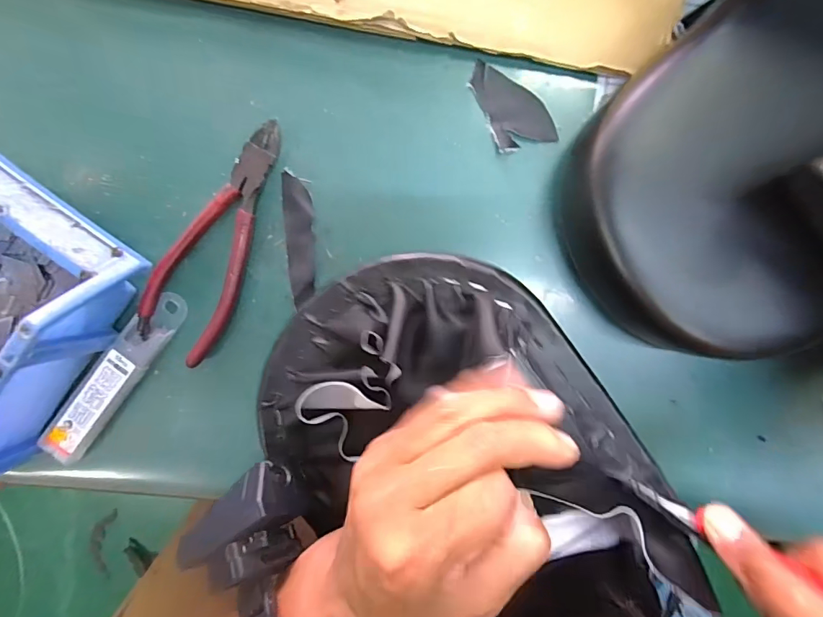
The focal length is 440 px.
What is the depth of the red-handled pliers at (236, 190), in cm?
27.4
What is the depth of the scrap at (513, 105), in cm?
26.8
